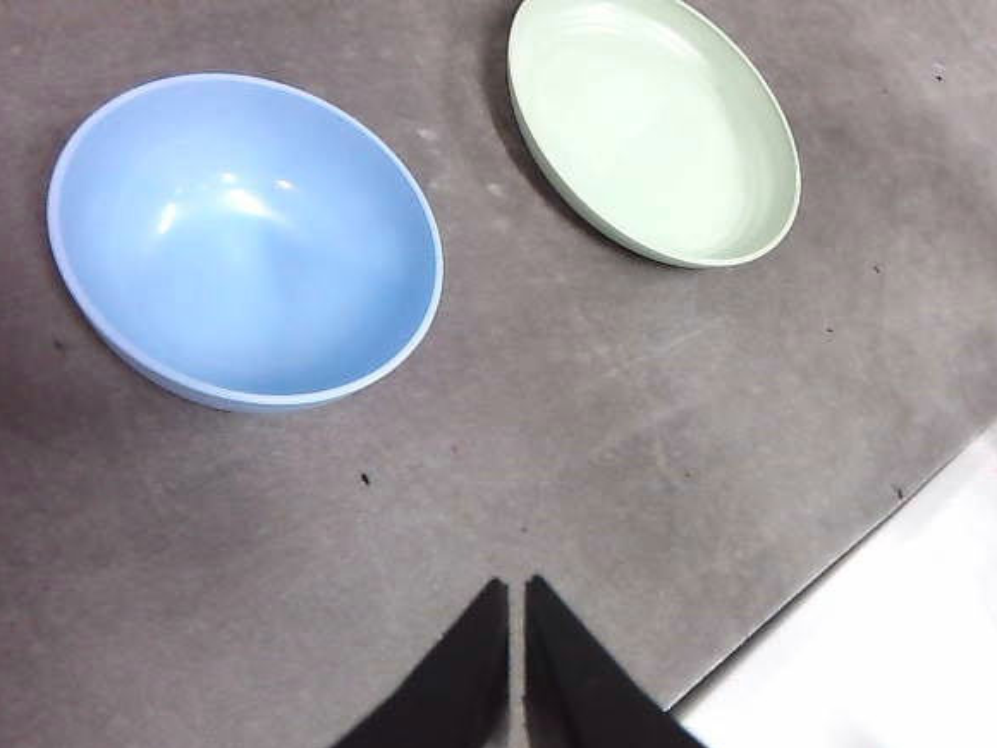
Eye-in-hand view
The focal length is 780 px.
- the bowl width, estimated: 13.9 cm.
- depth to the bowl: 33.1 cm.
